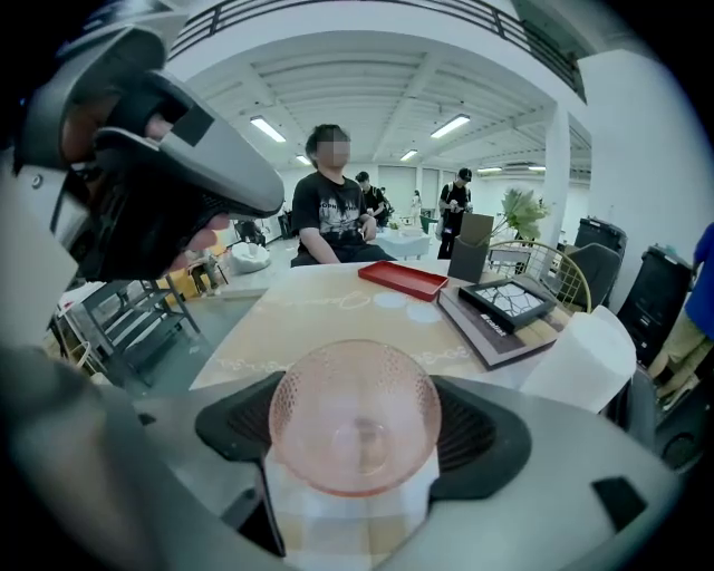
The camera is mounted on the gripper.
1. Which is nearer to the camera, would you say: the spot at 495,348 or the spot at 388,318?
spot at 495,348
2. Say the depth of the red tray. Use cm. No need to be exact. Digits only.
39
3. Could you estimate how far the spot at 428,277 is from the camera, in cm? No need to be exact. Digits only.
39
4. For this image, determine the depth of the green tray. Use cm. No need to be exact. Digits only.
not found
